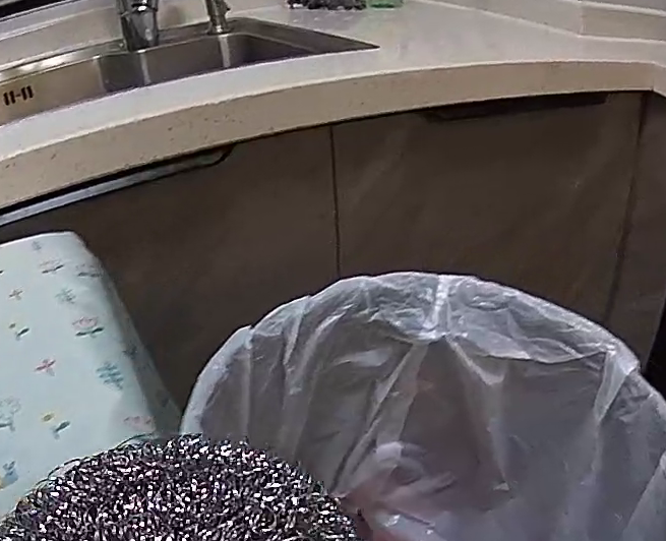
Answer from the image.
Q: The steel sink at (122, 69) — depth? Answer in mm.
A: 900 mm
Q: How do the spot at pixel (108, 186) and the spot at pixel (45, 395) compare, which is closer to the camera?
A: the spot at pixel (45, 395)
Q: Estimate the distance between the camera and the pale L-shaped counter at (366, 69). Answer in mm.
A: 585 mm
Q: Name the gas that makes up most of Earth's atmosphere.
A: Nitrogen makes up most of Earth's atmosphere.
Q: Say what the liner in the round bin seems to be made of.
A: It seems to be made of thin, translucent plastic.
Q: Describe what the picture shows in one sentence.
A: A kitchen with a pale counter and metal sink above dark cabinets, with a lined trash bin, a pale floral-patterned object and a shiny scouring-pad-like mesh in the foreground.
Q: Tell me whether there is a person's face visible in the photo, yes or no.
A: No, there is no person's face visible.
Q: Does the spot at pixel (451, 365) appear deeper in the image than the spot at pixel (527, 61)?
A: no
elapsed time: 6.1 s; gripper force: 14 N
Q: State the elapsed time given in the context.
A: The elapsed time is 6.1 s.
